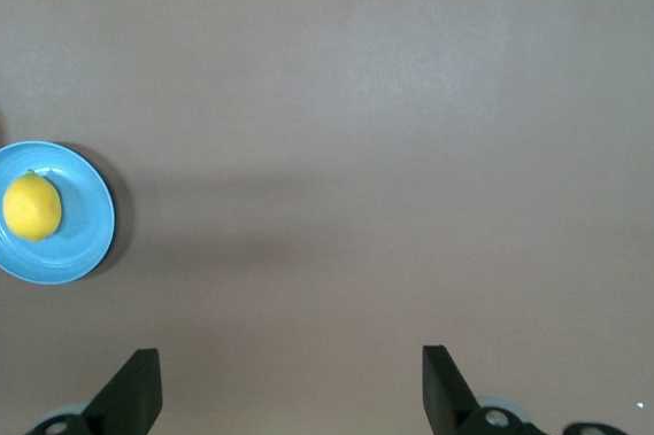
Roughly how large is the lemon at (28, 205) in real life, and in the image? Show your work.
True size ≈ 7.6 cm
Edges: (10, 186), (54, 231)
Size in the image = √((54 - 10)² + (231 - 186)²) = 63 px
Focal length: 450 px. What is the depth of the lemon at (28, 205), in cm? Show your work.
Depth = focal length × true size / size in the image = 450 × 7.6 / 63 = 54.3 cm
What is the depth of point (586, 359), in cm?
63.6
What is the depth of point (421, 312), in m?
0.630
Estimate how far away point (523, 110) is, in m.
0.581
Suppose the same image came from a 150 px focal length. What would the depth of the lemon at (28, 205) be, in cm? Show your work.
Depth = focal length × true size / size in the image = 150 × 7.6 / 63 = 18.1 cm
